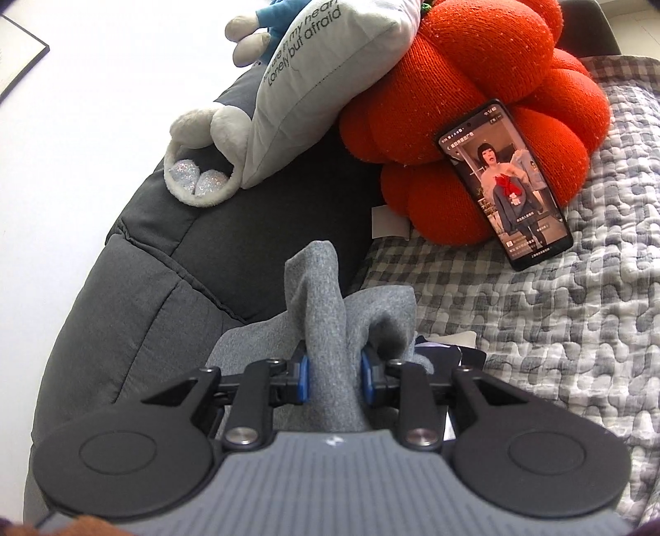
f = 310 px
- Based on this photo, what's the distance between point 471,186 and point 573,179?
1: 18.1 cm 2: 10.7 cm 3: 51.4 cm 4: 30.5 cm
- 2
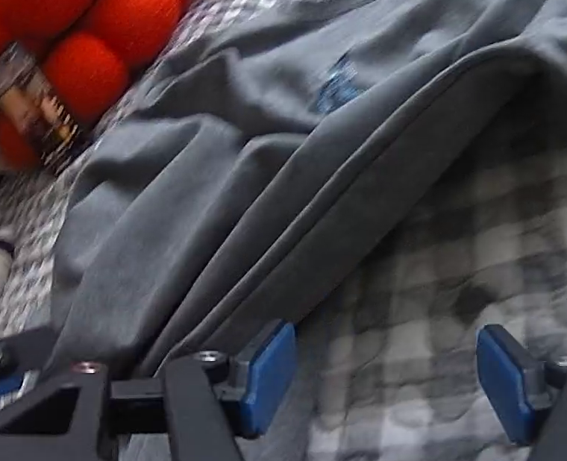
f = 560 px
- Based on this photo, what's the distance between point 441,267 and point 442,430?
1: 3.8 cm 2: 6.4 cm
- 2
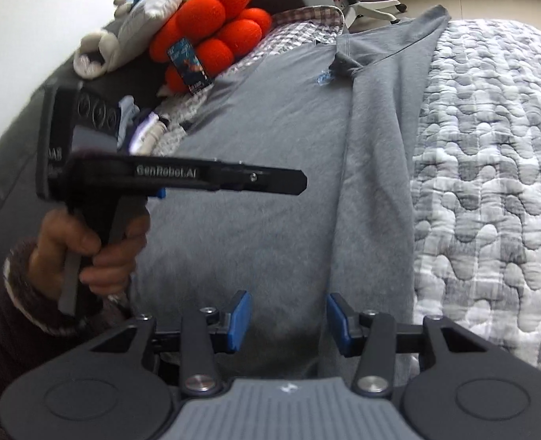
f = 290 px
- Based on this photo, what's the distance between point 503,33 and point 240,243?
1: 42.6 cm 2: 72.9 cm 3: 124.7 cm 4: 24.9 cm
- 1
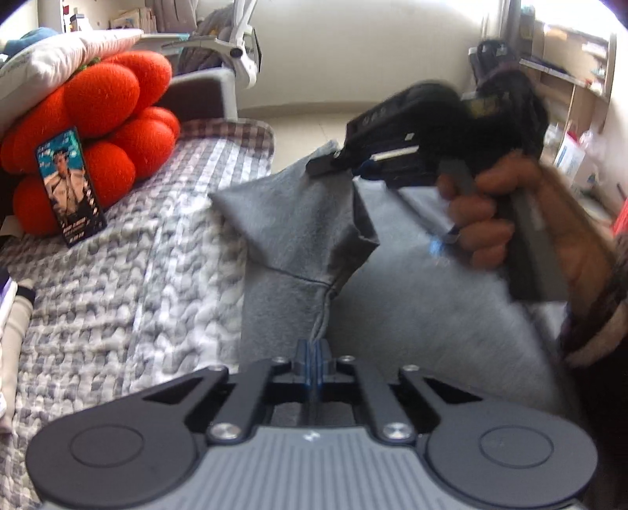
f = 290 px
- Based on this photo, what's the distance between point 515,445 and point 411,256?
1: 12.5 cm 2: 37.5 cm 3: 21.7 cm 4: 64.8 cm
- 3
